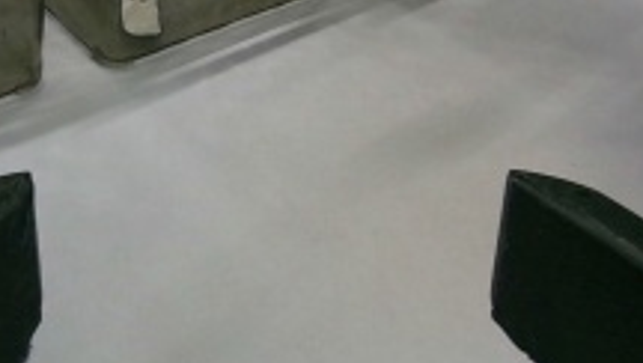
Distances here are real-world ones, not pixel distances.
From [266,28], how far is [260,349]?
170 mm

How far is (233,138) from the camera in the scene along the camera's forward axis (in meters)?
0.251

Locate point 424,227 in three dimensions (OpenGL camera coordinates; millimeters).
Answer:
(37, -17, -251)

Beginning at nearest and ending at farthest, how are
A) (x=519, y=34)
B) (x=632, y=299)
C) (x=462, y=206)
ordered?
1. (x=632, y=299)
2. (x=462, y=206)
3. (x=519, y=34)

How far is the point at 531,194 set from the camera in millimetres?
96

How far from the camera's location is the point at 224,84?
10.70 inches

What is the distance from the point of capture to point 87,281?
0.189 meters

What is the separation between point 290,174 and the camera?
0.815 feet

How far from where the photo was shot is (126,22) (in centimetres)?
24.3

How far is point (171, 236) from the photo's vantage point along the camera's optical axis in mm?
210

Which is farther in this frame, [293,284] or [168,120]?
[168,120]

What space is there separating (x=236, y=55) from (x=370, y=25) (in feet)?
0.278

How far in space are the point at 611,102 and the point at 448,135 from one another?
4.44 inches

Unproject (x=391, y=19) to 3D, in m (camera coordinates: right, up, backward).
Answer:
(0.036, 0.086, -0.351)

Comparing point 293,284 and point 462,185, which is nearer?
point 293,284

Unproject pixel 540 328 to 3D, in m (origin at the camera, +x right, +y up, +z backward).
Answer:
(0.030, -0.021, -0.097)

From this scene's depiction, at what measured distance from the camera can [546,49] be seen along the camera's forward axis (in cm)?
37.8

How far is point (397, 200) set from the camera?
10.11 inches

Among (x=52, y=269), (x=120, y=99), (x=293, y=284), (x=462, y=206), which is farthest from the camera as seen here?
(x=462, y=206)

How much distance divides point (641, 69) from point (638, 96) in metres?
0.031

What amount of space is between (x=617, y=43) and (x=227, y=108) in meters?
0.263

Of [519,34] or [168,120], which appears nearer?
[168,120]

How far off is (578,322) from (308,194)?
0.158 meters
